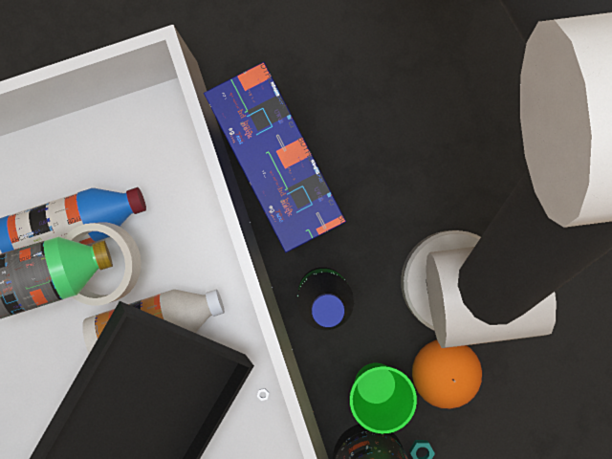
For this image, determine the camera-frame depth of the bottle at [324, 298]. 28.0 inches.
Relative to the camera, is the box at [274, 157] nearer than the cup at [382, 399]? Yes.
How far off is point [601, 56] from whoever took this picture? 12.2 inches.
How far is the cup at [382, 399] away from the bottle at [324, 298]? 11.0 inches.
